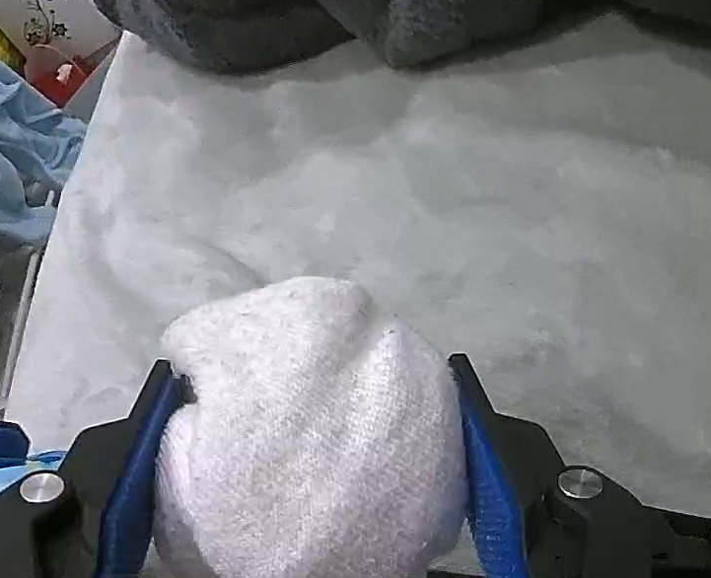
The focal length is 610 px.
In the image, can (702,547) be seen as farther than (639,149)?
No

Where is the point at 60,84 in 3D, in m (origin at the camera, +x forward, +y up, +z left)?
(1.452, 0.547, 0.809)

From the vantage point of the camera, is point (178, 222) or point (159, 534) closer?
point (159, 534)

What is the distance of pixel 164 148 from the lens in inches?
13.98

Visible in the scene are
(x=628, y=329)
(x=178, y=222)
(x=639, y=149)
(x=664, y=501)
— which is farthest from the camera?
(x=178, y=222)

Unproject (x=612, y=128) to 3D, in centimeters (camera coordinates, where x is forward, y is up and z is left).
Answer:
(22.4, 6.2, -10.5)

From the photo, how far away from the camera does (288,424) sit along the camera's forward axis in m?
0.090

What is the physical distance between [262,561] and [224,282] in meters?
0.192

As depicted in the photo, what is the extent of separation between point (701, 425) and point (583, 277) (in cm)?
6.6

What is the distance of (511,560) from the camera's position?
0.076 m

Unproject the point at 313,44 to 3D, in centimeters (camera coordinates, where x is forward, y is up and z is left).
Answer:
(33.8, 14.4, 2.4)

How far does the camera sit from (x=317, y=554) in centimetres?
8.4

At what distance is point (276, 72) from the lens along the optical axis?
35.0 centimetres

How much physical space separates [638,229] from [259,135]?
20.6 cm

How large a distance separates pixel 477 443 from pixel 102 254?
0.284 m

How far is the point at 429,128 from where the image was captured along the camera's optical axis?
0.879ft

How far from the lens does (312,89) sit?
32.5 centimetres

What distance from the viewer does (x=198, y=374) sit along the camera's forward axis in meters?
0.102

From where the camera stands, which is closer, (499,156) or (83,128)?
(499,156)

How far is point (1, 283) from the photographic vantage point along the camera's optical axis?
1158 millimetres

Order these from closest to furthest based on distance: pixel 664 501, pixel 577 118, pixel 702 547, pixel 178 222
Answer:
pixel 702 547
pixel 664 501
pixel 577 118
pixel 178 222

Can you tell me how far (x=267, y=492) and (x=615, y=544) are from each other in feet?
0.163

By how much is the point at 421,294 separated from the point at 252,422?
138 millimetres
